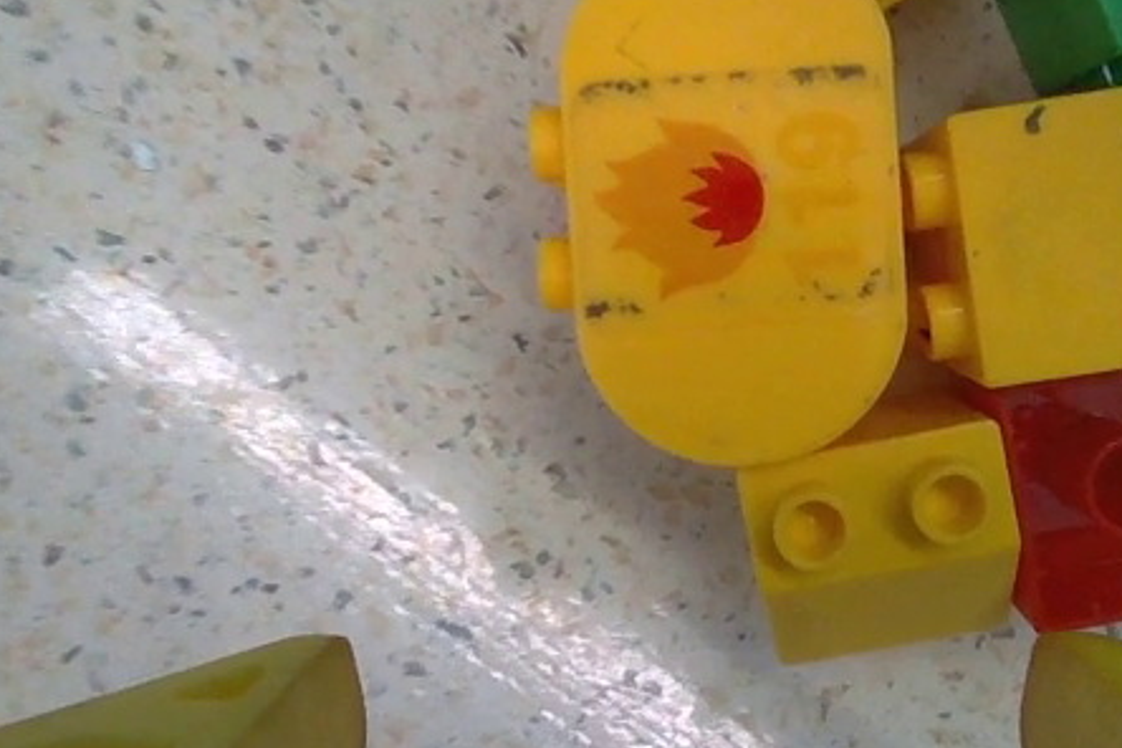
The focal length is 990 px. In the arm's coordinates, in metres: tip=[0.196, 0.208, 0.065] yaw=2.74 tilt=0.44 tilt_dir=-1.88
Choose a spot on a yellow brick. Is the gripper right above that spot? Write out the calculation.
Yellow brick: pixel (883, 534)
Where the gripper would land: (706, 543)
Error right in the image ≈ 0.022 m
Error up in the image ≈ 0.008 m
Image right, in the arm's axes = (cos(yaw), sin(yaw)) = (cos(2.74), sin(2.74)) = (-0.920, 0.391)
Image up, in the arm's axes = (-sin(yaw), cos(yaw)) = (-0.391, -0.920)
Move = error right * image right + error up * image up = 0.022 * (-0.920, 0.391) + 0.008 * (-0.391, -0.920) = (-0.023, 0.001) m
Target = tip + move = (0.196, 0.208) + (-0.023, 0.001) = (0.173, 0.209) m
Distance to move = sqrt((-0.023)^2 + 0.001^2) = 0.023 m
Lined up (within 0.02 m)? 0.023 >= 0.02, so no
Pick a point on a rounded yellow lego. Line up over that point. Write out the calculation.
Rounded yellow lego: pixel (718, 145)
Where the gripper would land: (706, 543)
Error right in the image ≈ 0.003 m
Error up in the image ≈ 0.054 m
Image right, in the arm's axes = (cos(yaw), sin(yaw)) = (cos(2.74), sin(2.74)) = (-0.920, 0.391)
Image up, in the arm's axes = (-sin(yaw), cos(yaw)) = (-0.391, -0.920)
Move = error right * image right + error up * image up = 0.003 * (-0.920, 0.391) + 0.054 * (-0.391, -0.920) = (-0.024, -0.049) m
Target = tip + move = (0.196, 0.208) + (-0.024, -0.049) = (0.172, 0.159) m
Distance to move = sqrt((-0.024)^2 + (-0.049)^2) = 0.055 m
Lined up to begin with (within 0.02 m)? 0.055 >= 0.02, so no
